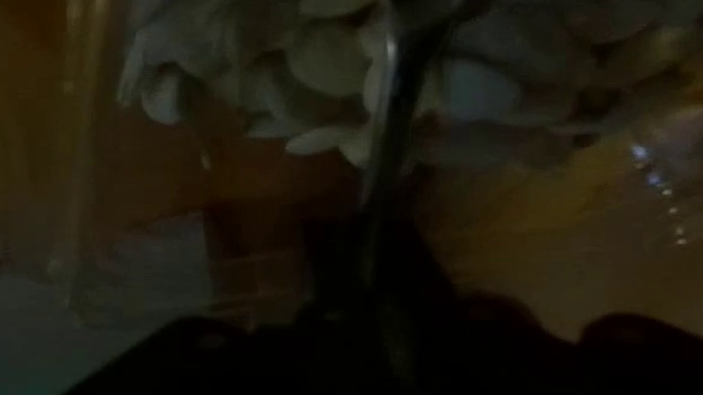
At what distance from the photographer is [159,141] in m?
0.241

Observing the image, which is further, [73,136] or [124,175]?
[124,175]

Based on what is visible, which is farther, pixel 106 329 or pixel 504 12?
pixel 106 329

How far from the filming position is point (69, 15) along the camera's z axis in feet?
0.583

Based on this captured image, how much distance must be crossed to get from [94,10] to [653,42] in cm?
10.6

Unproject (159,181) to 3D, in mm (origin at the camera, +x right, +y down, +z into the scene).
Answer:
(-60, -5, 268)

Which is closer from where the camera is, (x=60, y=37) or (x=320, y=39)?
(x=320, y=39)

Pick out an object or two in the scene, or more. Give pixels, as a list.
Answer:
- clear lunchbox (75, 37)
- silver spoon (393, 120)

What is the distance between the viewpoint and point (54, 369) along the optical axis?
283 mm

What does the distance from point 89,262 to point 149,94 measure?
15.9 cm

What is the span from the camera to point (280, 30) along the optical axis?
0.142m

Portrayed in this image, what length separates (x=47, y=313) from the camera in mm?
292

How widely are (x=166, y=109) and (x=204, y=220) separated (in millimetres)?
151

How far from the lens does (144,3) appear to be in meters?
0.133

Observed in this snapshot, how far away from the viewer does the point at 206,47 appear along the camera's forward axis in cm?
14.3

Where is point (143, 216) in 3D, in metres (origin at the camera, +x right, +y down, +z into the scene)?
(-0.070, 0.007, 0.291)

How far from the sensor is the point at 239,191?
0.956 ft
